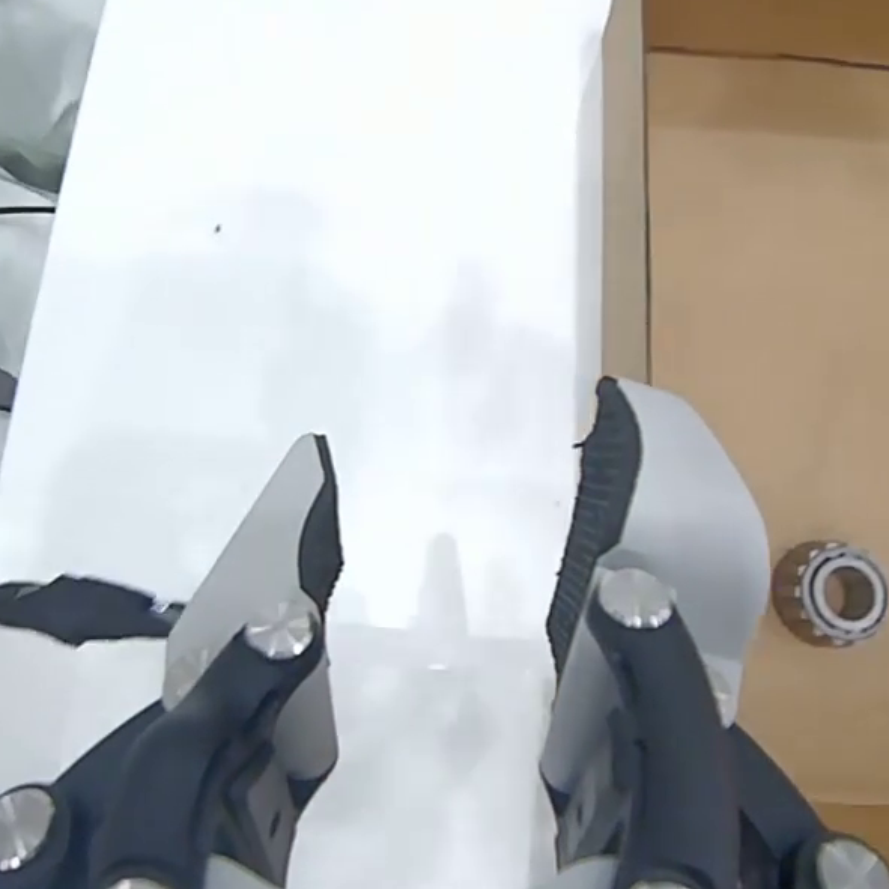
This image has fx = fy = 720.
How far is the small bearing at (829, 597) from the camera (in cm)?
24.9
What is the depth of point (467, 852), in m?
0.243
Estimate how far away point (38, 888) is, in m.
0.065
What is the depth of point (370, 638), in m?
0.257
